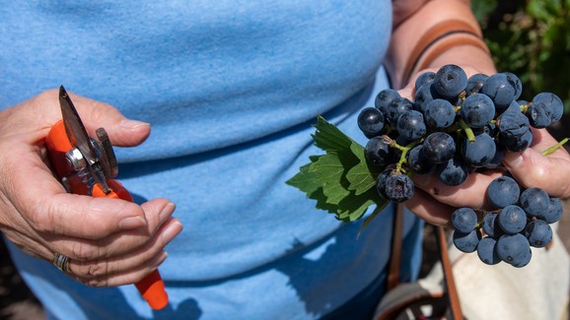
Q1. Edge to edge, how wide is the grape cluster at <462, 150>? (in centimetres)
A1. 11.8

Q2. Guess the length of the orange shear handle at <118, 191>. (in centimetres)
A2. 14.3

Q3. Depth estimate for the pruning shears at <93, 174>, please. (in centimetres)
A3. 60.8

